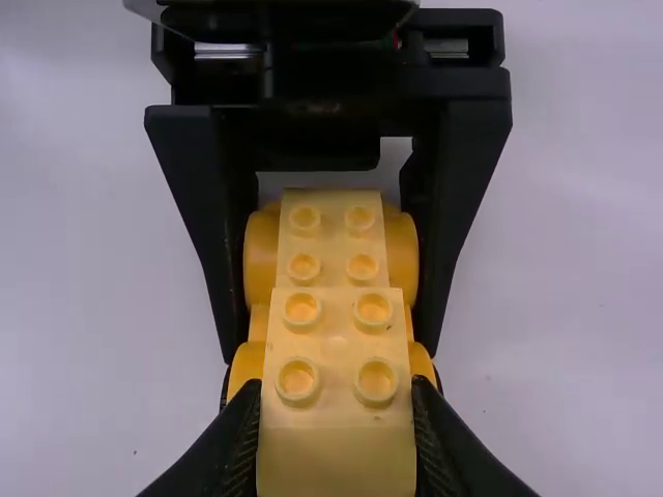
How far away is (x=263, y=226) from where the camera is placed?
0.125 m

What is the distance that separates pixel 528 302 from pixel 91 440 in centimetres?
16.0

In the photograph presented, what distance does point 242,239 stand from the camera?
125 millimetres

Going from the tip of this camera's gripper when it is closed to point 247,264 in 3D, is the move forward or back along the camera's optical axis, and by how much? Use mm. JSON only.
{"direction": "forward", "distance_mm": 27}

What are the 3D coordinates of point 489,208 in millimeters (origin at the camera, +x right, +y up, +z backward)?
(70, 20, -181)

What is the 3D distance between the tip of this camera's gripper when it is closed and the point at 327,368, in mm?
11

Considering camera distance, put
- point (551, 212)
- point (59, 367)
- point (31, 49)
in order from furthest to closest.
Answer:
1. point (31, 49)
2. point (551, 212)
3. point (59, 367)

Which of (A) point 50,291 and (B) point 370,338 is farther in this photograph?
(A) point 50,291

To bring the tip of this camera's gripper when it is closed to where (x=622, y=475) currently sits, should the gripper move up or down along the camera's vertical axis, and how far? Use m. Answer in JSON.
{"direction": "down", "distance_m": 0.035}

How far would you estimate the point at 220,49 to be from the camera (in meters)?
0.112

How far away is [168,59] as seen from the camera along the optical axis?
11.1 cm

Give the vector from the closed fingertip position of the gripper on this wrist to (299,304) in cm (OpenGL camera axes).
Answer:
(-0.9, 2.2, -0.5)

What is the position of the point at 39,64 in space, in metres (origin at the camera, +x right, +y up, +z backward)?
(-0.163, 0.105, -0.224)

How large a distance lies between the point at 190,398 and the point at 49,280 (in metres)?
0.076

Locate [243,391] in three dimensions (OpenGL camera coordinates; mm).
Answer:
(-18, -29, -84)

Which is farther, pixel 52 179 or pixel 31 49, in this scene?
pixel 31 49

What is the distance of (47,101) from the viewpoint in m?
0.208

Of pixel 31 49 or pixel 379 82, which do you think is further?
pixel 31 49

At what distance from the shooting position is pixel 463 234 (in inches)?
4.73

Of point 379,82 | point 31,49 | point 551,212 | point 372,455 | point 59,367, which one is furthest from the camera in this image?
point 31,49

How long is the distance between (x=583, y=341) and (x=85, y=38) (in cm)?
30.1

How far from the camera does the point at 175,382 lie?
137mm

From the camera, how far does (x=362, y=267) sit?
0.115m

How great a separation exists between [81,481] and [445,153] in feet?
0.473

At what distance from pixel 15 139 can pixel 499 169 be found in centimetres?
23.3

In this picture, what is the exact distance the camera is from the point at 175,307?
0.152 meters
